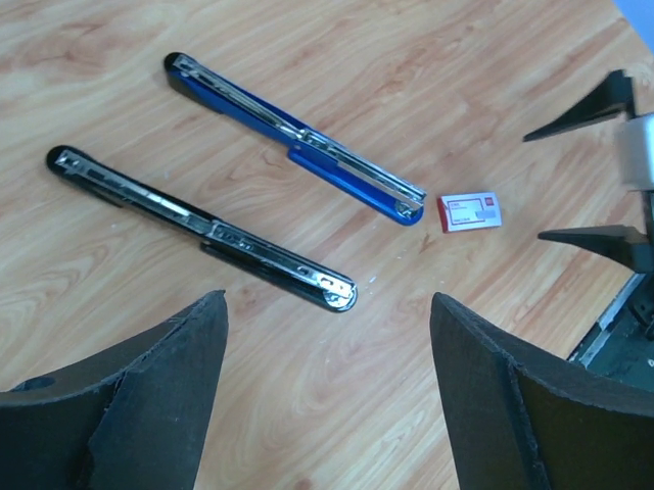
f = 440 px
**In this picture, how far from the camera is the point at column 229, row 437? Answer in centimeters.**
37.3 centimeters.

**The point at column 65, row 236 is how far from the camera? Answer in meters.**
0.371 meters.

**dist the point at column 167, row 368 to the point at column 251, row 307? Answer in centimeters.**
31.2 centimeters.

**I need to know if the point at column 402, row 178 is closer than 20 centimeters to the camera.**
No.

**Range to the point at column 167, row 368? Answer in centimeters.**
9.3 centimeters.

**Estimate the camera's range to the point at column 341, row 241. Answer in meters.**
0.441 meters.

